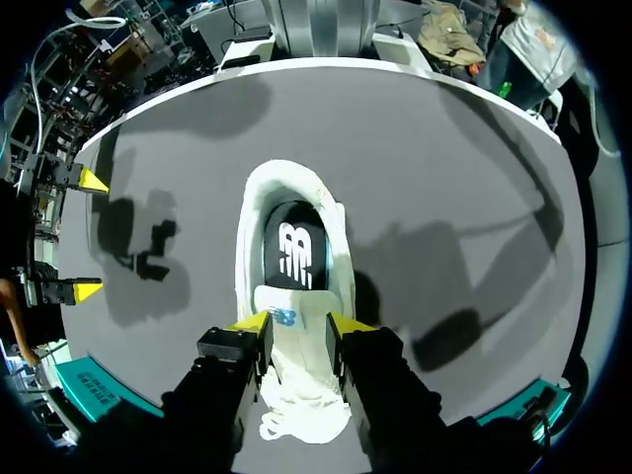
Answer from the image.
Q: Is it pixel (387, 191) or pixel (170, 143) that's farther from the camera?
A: pixel (170, 143)
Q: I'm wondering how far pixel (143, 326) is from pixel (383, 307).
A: 35.2 centimeters
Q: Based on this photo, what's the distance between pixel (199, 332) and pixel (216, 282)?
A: 7.5 centimeters
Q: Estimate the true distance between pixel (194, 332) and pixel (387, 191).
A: 30.3 centimeters
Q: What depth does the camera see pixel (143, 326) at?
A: 23.2 centimeters
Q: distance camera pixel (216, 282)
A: 23.1 centimeters
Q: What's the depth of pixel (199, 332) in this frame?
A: 22.5 centimeters
